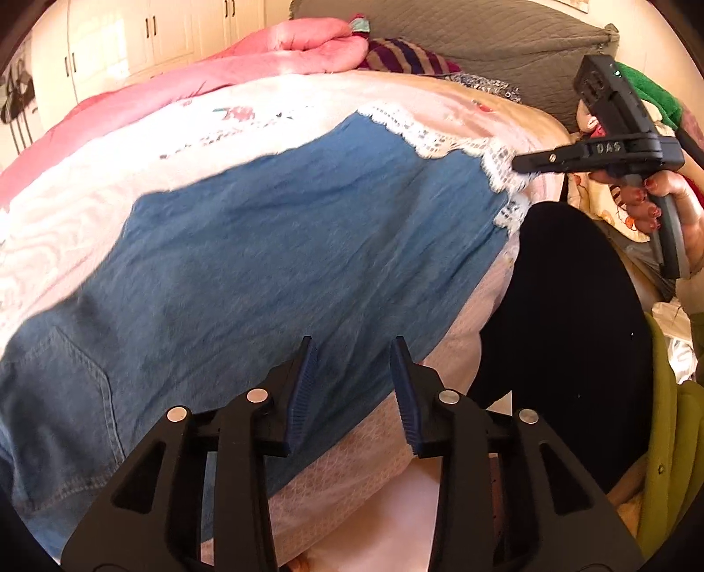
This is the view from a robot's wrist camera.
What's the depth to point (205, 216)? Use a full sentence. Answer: In camera coordinates, point (205, 216) has a depth of 6.4 in.
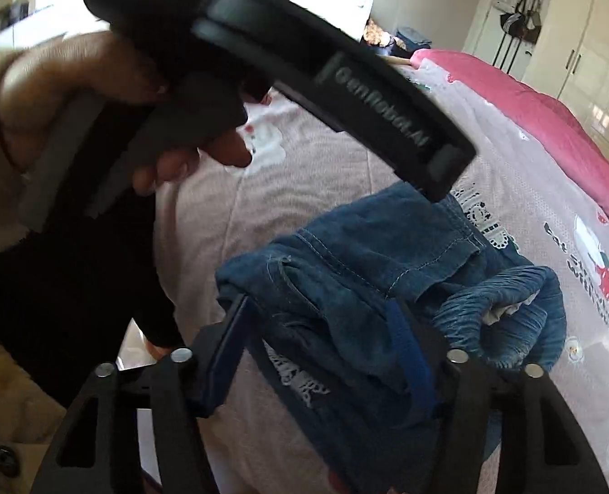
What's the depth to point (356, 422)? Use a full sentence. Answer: In camera coordinates, point (356, 422) has a depth of 4.7 in.
